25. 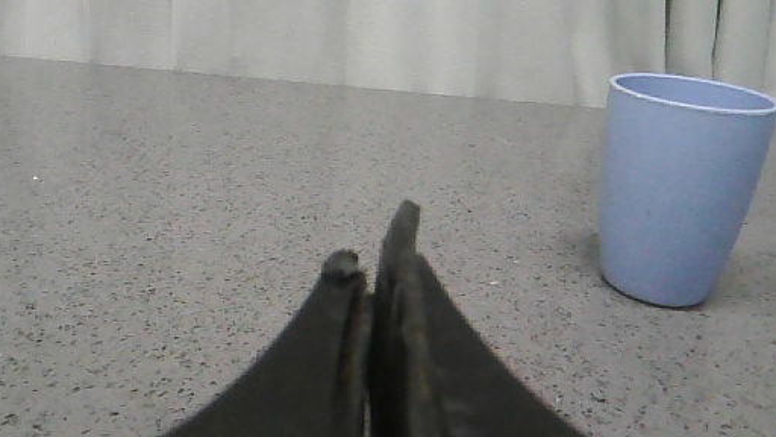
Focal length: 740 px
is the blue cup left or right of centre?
right
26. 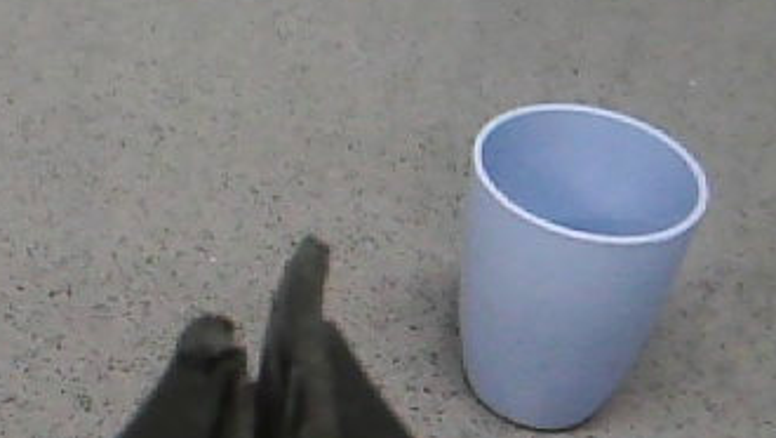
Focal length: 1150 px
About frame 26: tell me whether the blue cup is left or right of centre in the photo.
right
